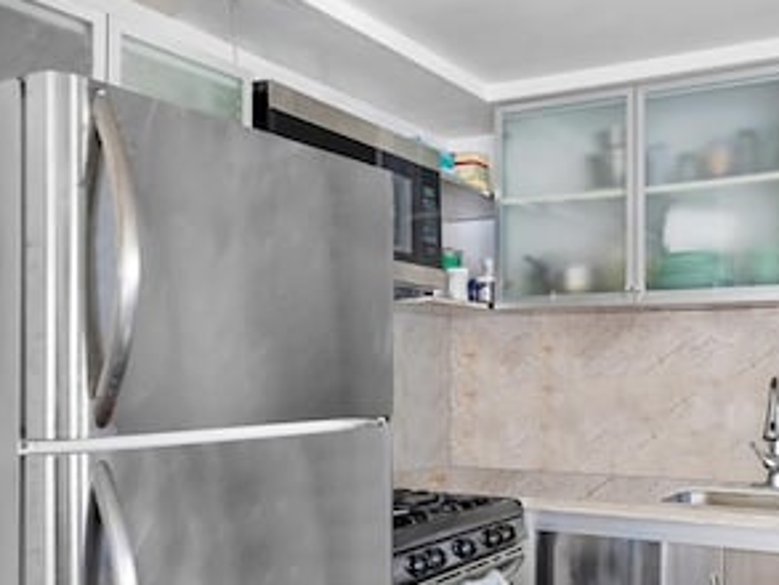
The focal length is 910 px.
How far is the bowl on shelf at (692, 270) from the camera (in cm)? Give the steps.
Endpoints: (649, 274), (728, 270)
Physical span ≈ 24.8 cm
Apparent span = √((728 - 649)² + (274 - 270)²) = 79 px
Distance from the camera = focal length · physical span / apparent span = 910 · 24.8 / 79 = 285.7 cm
